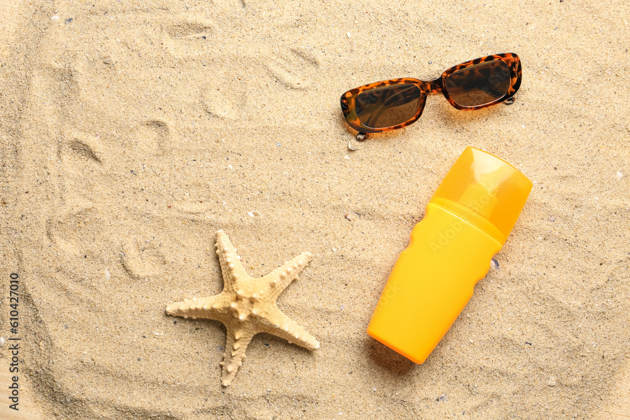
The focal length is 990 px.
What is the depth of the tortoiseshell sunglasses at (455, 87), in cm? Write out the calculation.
Edge pixels: (343, 115), (522, 73)
True span ≈ 14.5 cm
Span in pixels = √((522 - 343)² + (115 - 73)²) = 184 px
Depth = focal length · true span / span in pixels = 990 · 14.5 / 184 = 78.0 cm
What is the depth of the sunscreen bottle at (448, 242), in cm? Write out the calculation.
Edge pixels: (502, 159), (390, 348)
True span ≈ 16.6 cm
Span in pixels = √((502 - 390)² + (348 - 159)²) = 220 px
Depth = focal length · true span / span in pixels = 990 · 16.6 / 220 = 74.7 cm
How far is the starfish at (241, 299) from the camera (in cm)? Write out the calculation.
Edge pixels: (222, 230), (222, 385)
True span ≈ 11.9 cm
Span in pixels = 385 - 230 = 155 px
Depth = focal length · true span / span in pixels = 990 · 11.9 / 155 = 76.0 cm
